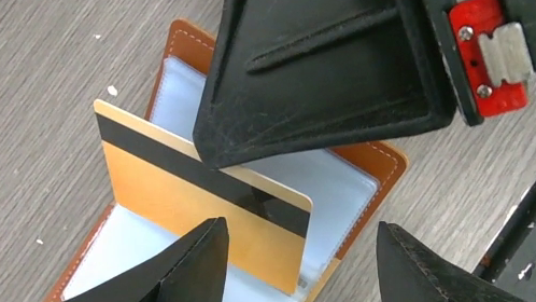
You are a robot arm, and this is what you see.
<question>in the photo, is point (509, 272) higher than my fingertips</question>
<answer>No.</answer>
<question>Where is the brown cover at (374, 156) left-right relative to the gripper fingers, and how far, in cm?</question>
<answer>Best guess: 2.7 cm to the right.</answer>
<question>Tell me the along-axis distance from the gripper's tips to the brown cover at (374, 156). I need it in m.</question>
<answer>Something like 0.032 m.</answer>
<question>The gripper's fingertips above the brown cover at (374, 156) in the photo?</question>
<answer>No.</answer>
